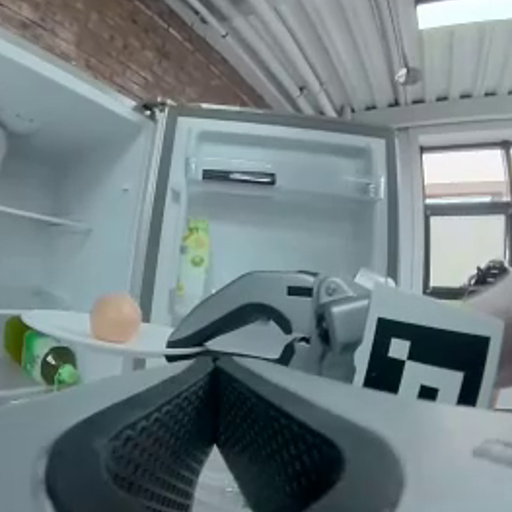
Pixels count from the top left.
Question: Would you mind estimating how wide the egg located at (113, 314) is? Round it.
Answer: 4 cm

